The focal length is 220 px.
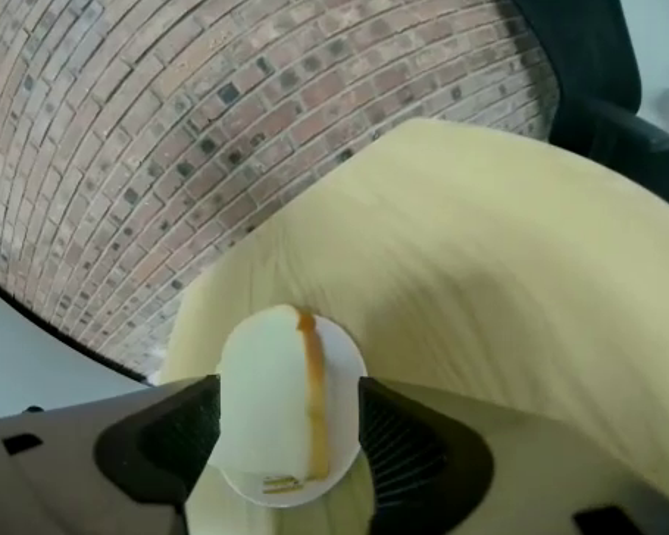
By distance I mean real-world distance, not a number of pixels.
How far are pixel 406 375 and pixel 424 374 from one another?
0.039 ft

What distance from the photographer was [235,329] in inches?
9.72

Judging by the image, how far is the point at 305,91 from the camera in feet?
1.496

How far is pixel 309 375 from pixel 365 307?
0.075m

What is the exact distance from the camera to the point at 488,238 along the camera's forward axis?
7.03 inches

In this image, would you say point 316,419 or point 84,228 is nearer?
point 316,419

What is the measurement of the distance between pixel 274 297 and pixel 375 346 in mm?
147

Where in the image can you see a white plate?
(290, 498)

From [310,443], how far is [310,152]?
0.605 metres

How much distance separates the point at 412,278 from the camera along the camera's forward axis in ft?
0.634

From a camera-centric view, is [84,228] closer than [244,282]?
No

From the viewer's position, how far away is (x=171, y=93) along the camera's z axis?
0.350m

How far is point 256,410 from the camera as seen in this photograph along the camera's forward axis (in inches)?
6.52

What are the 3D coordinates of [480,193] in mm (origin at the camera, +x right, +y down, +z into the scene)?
(151, -75, 212)

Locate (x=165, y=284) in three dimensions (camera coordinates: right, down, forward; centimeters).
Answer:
(-60.9, 5.9, 65.5)

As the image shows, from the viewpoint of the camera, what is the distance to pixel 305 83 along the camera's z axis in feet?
1.455

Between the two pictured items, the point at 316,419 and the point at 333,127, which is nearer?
the point at 316,419

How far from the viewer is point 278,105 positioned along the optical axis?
45.7 centimetres
